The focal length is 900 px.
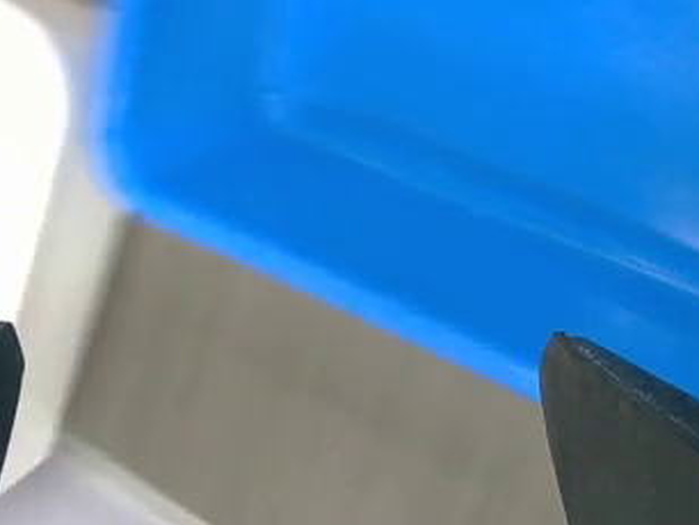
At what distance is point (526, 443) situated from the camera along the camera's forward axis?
54.1cm

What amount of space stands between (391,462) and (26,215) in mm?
277

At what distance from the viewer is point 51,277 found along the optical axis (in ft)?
1.833

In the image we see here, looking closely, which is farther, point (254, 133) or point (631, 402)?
point (254, 133)

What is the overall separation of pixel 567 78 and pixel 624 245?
0.305ft

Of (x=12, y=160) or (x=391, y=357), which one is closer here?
(x=12, y=160)

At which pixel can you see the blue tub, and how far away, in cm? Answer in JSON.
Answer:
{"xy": [588, 33], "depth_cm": 46.4}

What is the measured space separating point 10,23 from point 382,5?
203 millimetres

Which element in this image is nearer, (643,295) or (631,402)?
(631,402)

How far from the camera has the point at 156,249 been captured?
62.7cm

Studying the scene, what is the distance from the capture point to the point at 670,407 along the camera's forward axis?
4.32 inches

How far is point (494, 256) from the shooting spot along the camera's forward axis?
0.473m

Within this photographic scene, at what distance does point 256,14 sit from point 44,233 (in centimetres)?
18.0

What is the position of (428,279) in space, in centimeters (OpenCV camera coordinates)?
(3.7, 0.8, 43.4)

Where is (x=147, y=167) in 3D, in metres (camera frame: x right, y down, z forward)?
(-0.103, -0.048, 0.449)

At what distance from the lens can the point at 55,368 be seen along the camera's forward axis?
2.098ft

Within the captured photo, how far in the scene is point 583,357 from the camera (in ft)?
0.436

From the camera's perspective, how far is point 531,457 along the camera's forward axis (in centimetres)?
54.2
